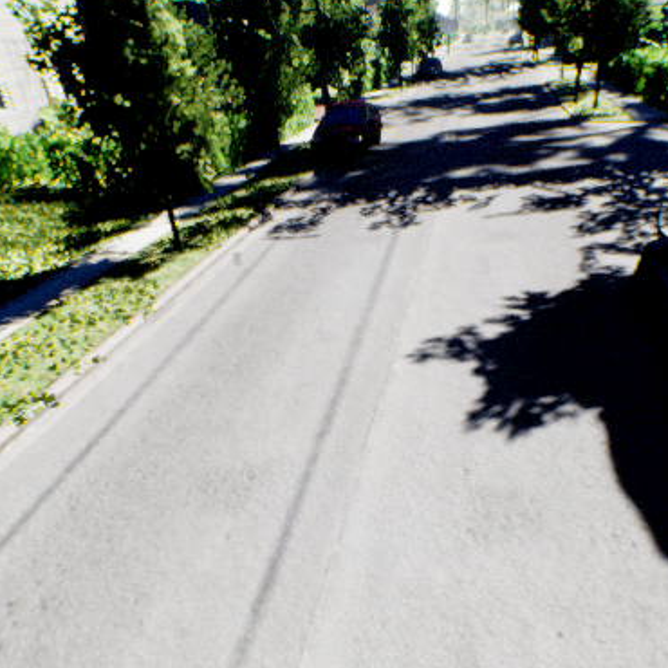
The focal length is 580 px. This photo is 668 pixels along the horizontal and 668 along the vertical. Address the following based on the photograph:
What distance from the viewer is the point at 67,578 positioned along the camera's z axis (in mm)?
4912

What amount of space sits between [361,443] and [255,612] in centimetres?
227

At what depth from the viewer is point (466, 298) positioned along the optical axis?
9.34 meters

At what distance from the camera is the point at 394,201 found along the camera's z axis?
50.5 feet

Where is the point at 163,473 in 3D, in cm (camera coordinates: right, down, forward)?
(-182, 150, 609)

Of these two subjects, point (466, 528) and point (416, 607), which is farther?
point (466, 528)

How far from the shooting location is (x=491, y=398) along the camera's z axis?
6.72 meters

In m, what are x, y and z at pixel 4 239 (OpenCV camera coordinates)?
(-8.04, -2.27, 14.52)

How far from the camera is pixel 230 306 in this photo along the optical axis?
10149mm

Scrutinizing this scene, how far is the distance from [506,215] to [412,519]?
9.68m

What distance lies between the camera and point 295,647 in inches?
160

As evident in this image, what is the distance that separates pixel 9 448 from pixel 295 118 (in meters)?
23.4

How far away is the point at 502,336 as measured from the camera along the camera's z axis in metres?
8.06

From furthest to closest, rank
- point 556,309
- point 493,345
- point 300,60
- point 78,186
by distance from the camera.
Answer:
point 78,186 > point 300,60 > point 556,309 > point 493,345

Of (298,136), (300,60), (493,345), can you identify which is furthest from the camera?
(298,136)

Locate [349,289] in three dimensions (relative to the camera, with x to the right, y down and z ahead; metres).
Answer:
(0.28, -0.75, 10.22)

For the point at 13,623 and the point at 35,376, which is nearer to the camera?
the point at 13,623

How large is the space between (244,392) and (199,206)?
1058 cm

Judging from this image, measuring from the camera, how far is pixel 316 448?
6.20 m

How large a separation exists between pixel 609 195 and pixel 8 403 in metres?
13.0

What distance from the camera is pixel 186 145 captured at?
12072 mm

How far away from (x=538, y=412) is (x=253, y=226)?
32.2 ft
